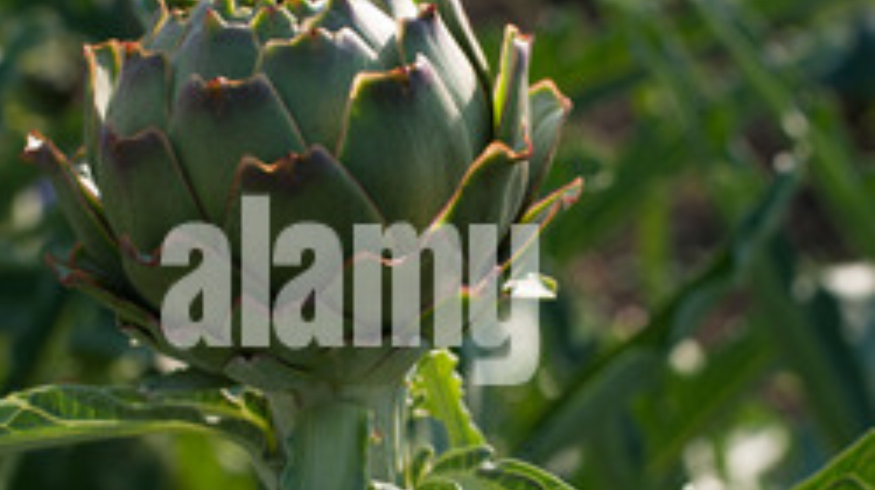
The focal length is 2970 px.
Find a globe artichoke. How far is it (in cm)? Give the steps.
Location: (295, 148)
Opposite edges: (71, 225), (547, 85)
Size in the image = √((547 - 71)² + (225 - 85)²) = 496 px
Actual size ≈ 8.9 cm
Depth = focal length · actual size / size in the image = 2970 · 8.9 / 496 = 53.3 cm
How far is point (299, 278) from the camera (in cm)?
53.2
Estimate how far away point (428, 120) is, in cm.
52.9
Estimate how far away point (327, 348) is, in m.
0.544
